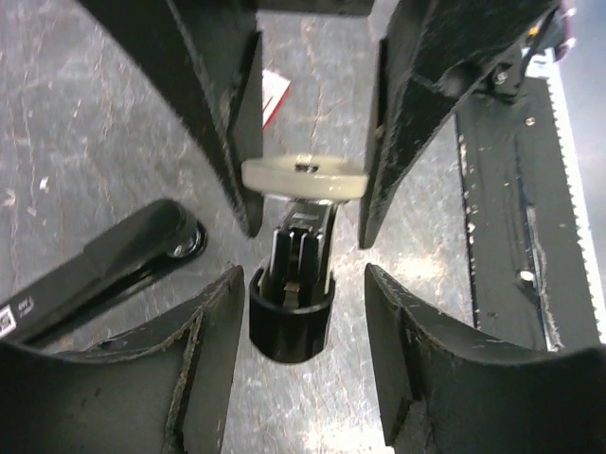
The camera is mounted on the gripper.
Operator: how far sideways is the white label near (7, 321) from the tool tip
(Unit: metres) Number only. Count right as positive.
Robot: -0.177
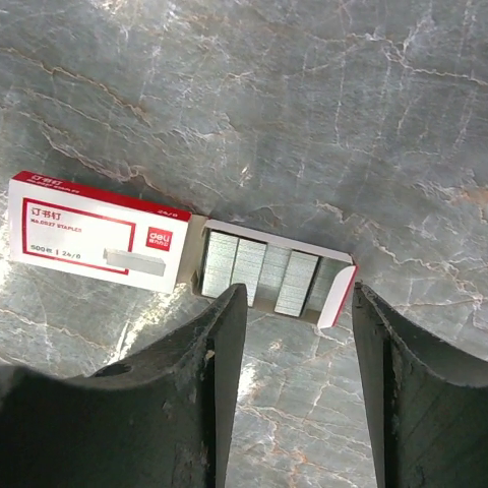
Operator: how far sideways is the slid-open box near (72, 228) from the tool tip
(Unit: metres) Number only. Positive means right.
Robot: -0.093
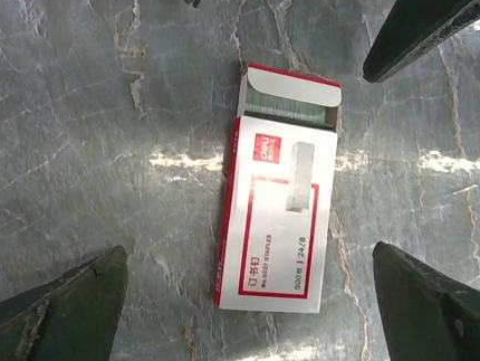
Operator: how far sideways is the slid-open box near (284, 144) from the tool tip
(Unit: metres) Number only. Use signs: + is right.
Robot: 0.013
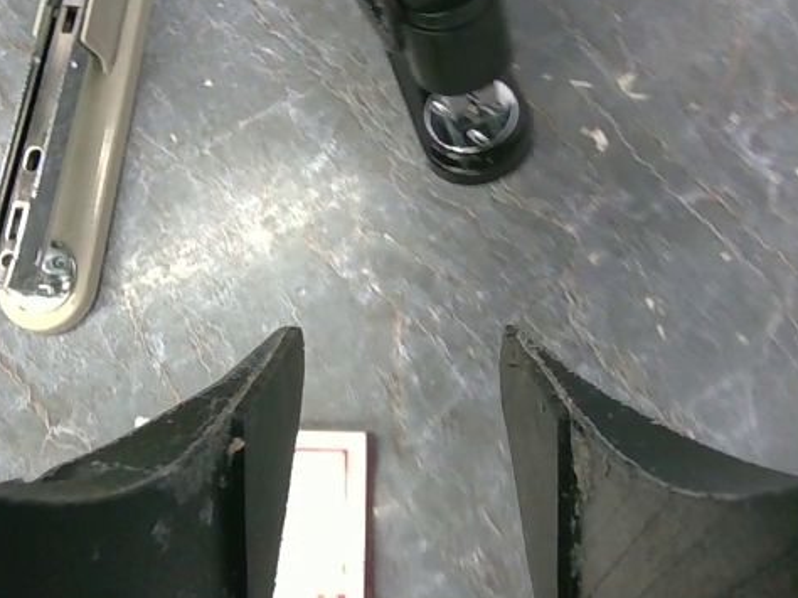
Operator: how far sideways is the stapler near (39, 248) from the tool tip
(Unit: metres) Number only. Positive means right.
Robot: -0.130
